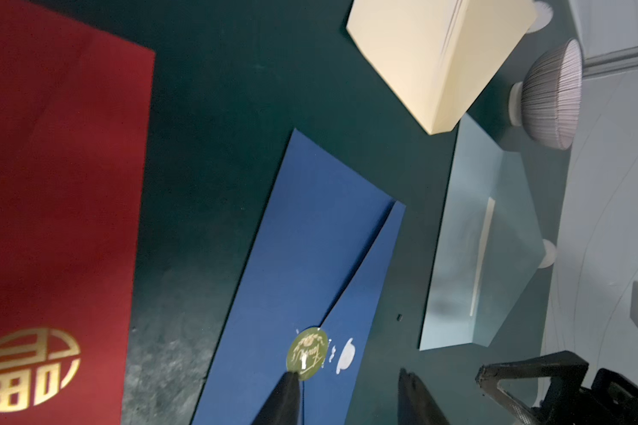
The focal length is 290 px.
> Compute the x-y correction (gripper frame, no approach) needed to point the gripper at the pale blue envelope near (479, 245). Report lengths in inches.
You'd move 5.7 inches right and 3.1 inches down.
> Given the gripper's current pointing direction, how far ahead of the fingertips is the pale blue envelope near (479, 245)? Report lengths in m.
0.222 meters.
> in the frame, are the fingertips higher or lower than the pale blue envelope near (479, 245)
The fingertips are lower in the frame.
